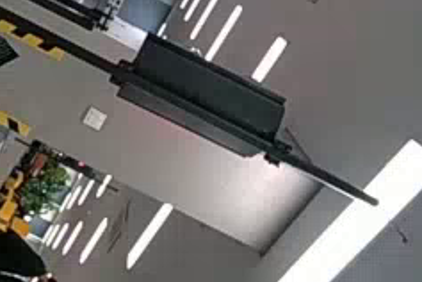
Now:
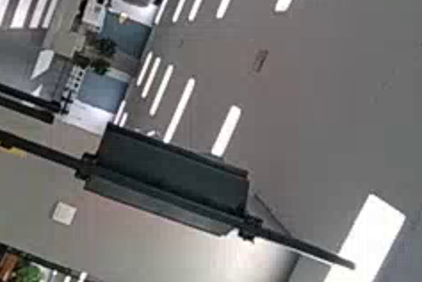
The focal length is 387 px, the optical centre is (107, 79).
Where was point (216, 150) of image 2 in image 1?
[256, 76]
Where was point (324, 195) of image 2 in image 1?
[360, 135]
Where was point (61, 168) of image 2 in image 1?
[96, 72]
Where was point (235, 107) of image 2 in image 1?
[281, 39]
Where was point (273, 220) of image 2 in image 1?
[300, 150]
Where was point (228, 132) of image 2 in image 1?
[270, 62]
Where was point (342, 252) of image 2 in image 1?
[368, 188]
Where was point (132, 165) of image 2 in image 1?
[168, 76]
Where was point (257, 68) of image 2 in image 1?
[313, 0]
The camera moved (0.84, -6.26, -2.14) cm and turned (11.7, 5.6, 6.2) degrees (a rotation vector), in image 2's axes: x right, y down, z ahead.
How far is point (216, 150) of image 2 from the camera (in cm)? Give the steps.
Same point in image 1: (256, 76)
Lens distortion: small
Corrected for the turn = (256, 76) rotated by (-11.7, -5.6, -6.2) degrees = (219, 141)
Disparity in y = 141 - 150 = -9 px, too small to triangulate
Estimated depth: about 439.0 cm
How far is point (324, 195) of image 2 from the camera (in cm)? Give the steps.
Same point in image 1: (360, 135)
Lens distortion: small
Corrected for the turn = (360, 135) rotated by (-11.7, -5.6, -6.2) degrees = (327, 187)
Disparity in y = 187 - 195 = -8 px, too small to triangulate
Estimated depth: about 243.4 cm
